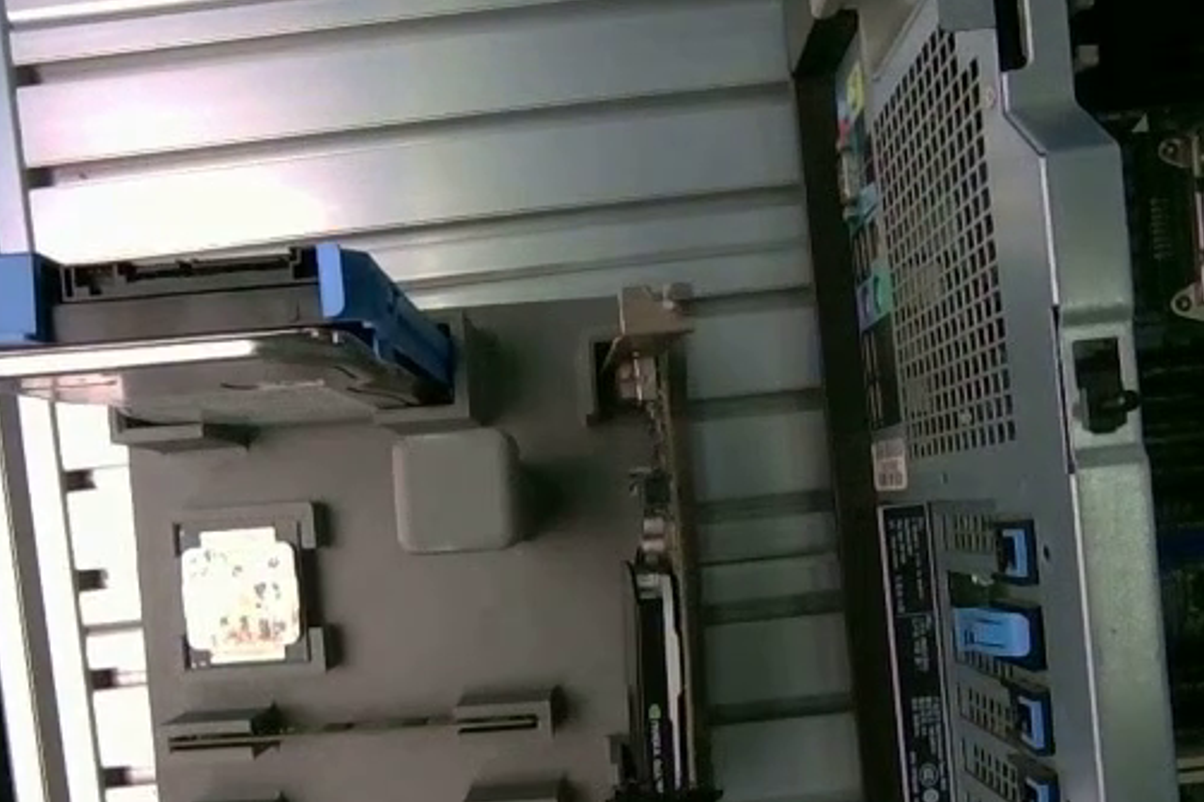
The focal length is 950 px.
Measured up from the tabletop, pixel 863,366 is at 1.8 cm.
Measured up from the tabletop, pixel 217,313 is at 15.5 cm.
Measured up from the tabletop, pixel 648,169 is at 0.0 cm.
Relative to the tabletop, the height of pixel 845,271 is 1.8 cm.
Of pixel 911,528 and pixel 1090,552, pixel 911,528 is lower.
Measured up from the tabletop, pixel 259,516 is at 2.1 cm.
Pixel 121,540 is 0.0 cm above the tabletop.
